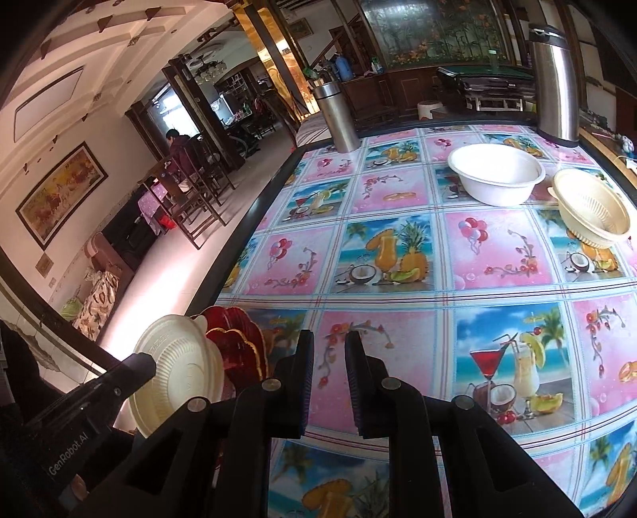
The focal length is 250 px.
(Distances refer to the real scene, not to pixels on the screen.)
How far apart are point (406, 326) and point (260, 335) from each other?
14.3 cm

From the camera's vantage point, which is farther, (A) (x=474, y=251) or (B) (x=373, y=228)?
(B) (x=373, y=228)

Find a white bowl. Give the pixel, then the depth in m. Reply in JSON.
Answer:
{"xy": [496, 175], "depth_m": 0.300}

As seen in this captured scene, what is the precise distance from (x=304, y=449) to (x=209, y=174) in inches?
134.48

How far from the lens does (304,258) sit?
13.99 inches

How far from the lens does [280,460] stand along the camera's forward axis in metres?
0.179

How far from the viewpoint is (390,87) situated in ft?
7.580

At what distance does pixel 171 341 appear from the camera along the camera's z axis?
237mm

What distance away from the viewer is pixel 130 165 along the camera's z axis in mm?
3341

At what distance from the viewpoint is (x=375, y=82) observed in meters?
2.258

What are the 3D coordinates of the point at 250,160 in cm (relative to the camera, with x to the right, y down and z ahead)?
(-136.0, -206.1, 396.4)

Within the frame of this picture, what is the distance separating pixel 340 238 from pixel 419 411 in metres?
0.306

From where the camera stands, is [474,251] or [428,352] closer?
[428,352]

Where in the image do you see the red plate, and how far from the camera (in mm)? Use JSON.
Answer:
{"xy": [239, 339], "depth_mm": 261}

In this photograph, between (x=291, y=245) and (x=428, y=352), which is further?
(x=291, y=245)

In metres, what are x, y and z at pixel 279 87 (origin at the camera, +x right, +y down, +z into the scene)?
(-0.622, -2.553, 2.591)

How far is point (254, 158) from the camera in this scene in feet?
12.892

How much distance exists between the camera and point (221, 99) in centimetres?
477.4

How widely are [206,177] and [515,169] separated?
3.294m

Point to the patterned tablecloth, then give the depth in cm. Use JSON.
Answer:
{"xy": [398, 247], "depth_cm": 29.9}

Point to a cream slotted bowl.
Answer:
[593, 207]
